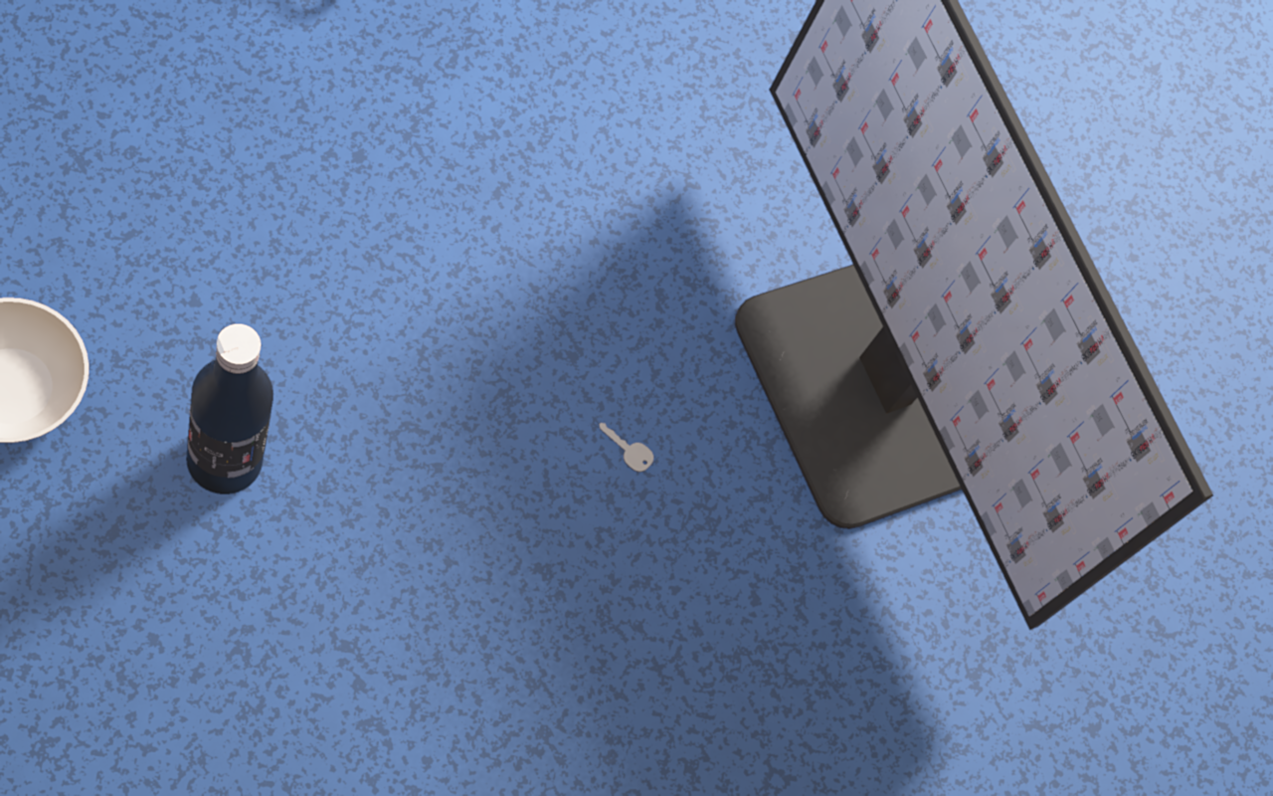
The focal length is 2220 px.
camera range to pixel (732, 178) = 1.96 m
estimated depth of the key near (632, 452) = 1.83 m
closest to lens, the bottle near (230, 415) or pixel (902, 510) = The bottle near (230, 415)
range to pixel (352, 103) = 1.90 m
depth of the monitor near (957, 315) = 1.70 m
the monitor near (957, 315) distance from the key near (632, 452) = 0.30 m
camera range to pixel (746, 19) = 2.02 m
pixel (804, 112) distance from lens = 1.84 m
